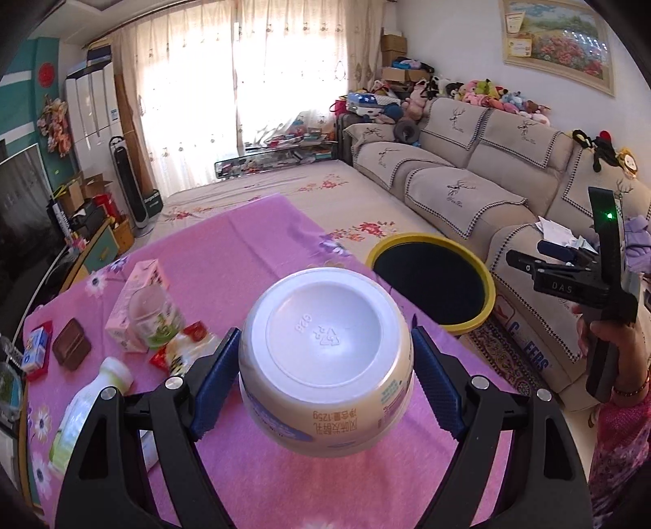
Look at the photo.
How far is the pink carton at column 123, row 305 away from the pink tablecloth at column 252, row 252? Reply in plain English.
The distance from the pink carton at column 123, row 305 to the pink tablecloth at column 252, row 252 is 0.206 meters.
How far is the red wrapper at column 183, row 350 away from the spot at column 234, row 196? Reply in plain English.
The distance from the red wrapper at column 183, row 350 to the spot at column 234, row 196 is 1.884 meters.
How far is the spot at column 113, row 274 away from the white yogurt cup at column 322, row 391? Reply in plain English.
The distance from the spot at column 113, row 274 to the white yogurt cup at column 322, row 391 is 0.432 meters.
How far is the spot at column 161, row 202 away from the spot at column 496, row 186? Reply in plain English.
The distance from the spot at column 161, row 202 to the spot at column 496, row 186 is 2.950 meters.
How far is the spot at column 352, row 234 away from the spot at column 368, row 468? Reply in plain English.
The distance from the spot at column 352, row 234 to the spot at column 368, row 468 is 1.255 meters.
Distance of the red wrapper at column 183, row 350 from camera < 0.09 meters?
nope
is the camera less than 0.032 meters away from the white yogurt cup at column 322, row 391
nope
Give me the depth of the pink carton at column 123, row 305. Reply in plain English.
The depth of the pink carton at column 123, row 305 is 0.224 meters.
